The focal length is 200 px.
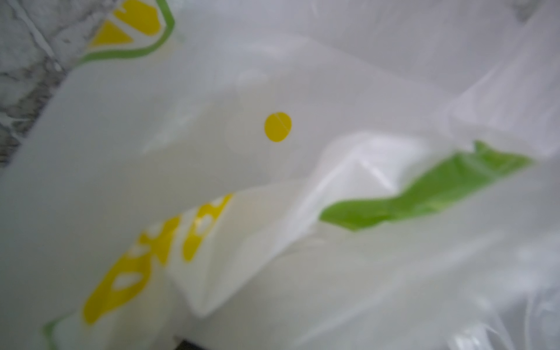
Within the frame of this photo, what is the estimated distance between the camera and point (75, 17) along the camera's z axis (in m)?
0.114

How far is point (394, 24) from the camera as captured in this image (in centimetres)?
13.0

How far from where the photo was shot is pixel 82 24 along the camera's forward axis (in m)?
0.114

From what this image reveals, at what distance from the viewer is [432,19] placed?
133 millimetres

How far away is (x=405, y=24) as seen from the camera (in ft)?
0.428

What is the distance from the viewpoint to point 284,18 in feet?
0.409

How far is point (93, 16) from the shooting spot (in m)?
0.115
